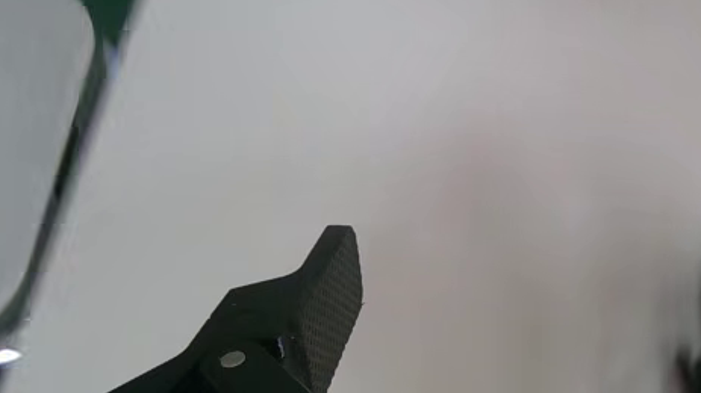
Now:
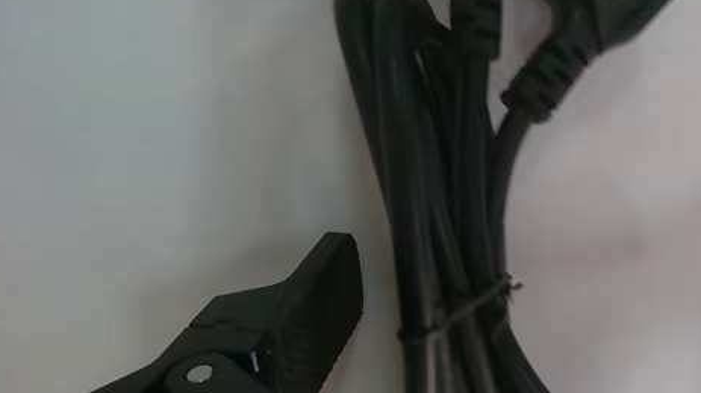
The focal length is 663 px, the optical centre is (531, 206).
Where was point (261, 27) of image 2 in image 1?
[588, 376]
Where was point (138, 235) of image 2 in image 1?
out of view
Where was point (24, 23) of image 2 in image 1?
[487, 377]
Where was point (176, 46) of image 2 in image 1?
[550, 386]
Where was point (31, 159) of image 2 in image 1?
out of view
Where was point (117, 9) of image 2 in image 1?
[525, 369]
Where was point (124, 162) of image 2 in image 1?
out of view
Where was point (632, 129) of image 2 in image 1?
out of view
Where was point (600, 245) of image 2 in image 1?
out of view
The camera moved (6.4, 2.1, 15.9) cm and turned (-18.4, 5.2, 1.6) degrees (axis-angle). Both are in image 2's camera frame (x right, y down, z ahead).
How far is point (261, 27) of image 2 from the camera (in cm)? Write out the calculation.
In image 1: (588, 376)
Lens distortion: small
Without the rotation = (588, 376) rotated by (18.4, -5.2, -1.6) degrees = (528, 158)
Shift in x = 528 - 261 = 267 px
Pixels from centre = 528 - 531 = -3 px
Depth = (focal length * move right - pixels from centre * move ahead) / shift = (663 * 6.4 - (-3) * 15.9) / 267 = (4243.2 - (-47.7)) / 267 = 4290.9 / 267 = 16.1 cm
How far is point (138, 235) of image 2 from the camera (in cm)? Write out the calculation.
In image 1: out of view, so can't triangulate
Depth by eye ~ 15.0 cm
